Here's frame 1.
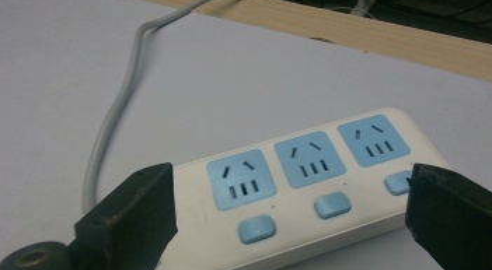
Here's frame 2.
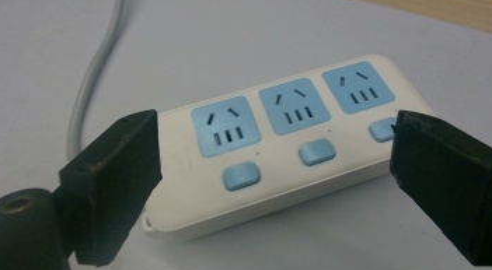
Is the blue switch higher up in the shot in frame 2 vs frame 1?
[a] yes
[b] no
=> [a] yes
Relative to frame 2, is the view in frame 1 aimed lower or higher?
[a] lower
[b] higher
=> [b] higher
